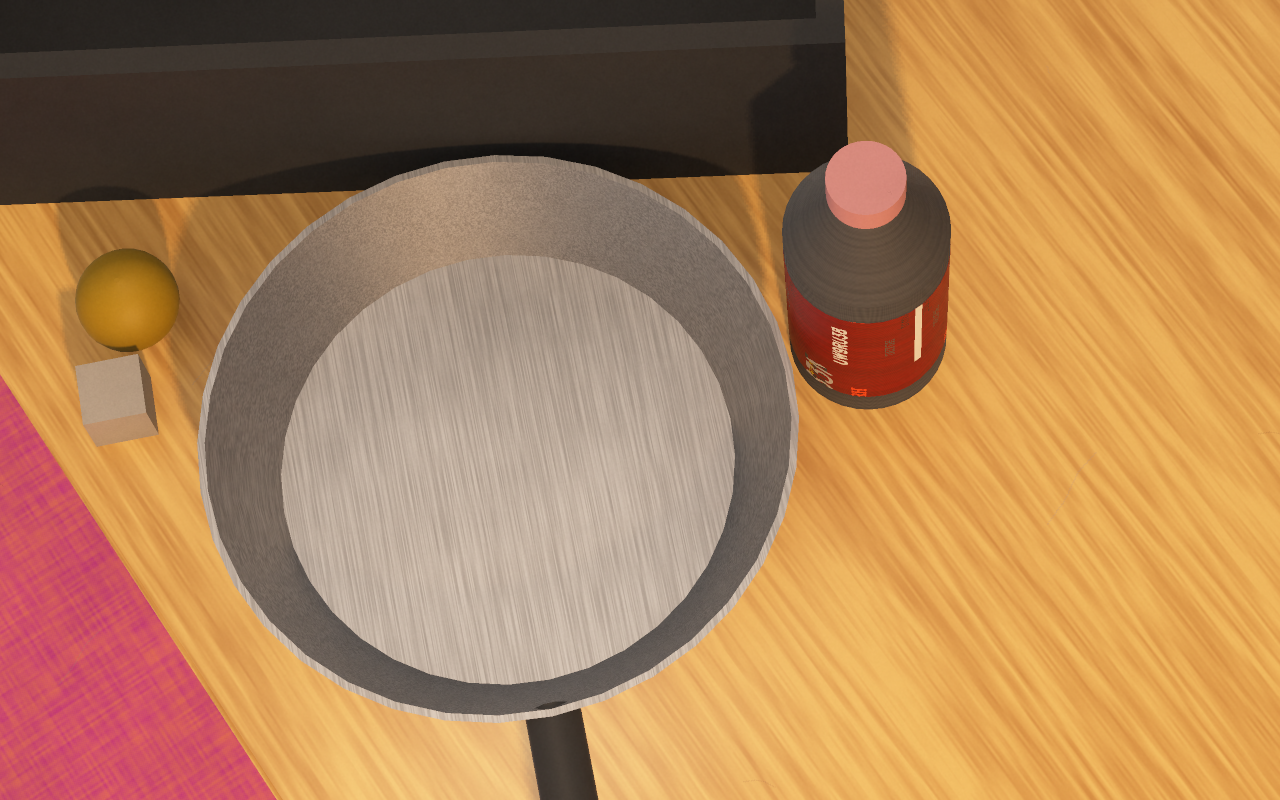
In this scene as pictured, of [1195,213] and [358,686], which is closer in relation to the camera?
[358,686]

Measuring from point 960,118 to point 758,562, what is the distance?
0.756 feet

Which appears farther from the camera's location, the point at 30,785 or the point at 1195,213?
the point at 30,785

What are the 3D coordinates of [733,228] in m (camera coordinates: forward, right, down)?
(1.445, 0.039, -0.072)

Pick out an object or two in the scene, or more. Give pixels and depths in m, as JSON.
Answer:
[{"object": "pan", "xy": [499, 444], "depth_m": 1.413}, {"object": "bottle", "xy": [867, 277], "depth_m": 1.300}]

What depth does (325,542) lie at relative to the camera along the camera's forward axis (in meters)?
1.403

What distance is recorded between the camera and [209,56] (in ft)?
4.444

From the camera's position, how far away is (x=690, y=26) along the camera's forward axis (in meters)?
1.345

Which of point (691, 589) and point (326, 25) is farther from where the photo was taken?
point (326, 25)

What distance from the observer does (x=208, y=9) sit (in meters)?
1.494

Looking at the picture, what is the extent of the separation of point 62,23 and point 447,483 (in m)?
0.276

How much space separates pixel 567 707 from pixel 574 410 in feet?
0.470

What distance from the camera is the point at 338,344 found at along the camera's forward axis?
4.703ft

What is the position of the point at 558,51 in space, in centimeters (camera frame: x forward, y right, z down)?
(134.5, -3.2, -13.6)

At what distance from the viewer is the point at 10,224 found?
1.467m

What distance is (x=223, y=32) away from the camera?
1490 millimetres

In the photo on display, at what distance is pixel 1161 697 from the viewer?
4.467 ft

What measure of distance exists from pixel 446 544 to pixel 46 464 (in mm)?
939
